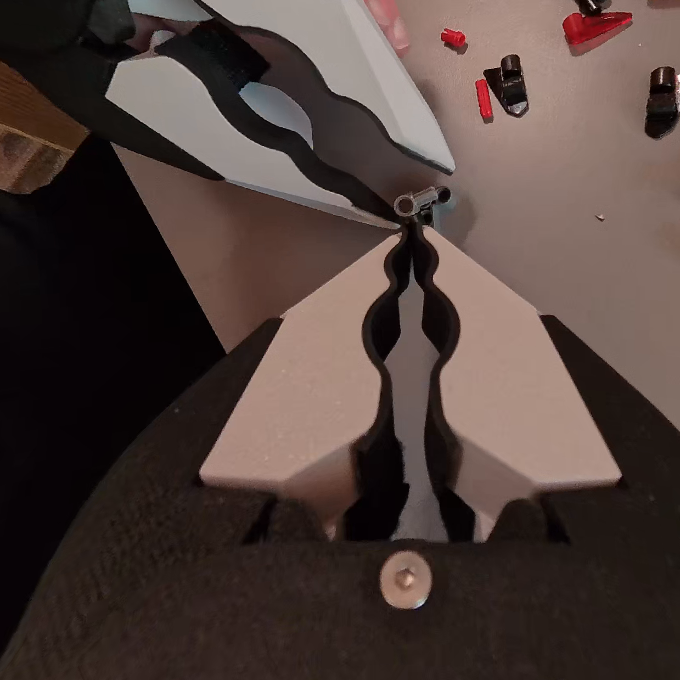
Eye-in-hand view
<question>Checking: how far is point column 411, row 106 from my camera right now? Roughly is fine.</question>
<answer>Point column 411, row 106 sits about 13 cm away.</answer>
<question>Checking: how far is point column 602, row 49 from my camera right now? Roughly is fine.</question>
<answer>Point column 602, row 49 sits about 13 cm away.</answer>
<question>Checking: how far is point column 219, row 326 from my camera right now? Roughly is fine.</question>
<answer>Point column 219, row 326 sits about 23 cm away.</answer>
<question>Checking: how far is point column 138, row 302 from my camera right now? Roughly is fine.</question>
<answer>Point column 138, row 302 sits about 26 cm away.</answer>
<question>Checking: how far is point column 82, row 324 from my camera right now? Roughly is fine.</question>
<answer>Point column 82, row 324 sits about 25 cm away.</answer>
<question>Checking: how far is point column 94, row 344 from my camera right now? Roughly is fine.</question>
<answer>Point column 94, row 344 sits about 25 cm away.</answer>
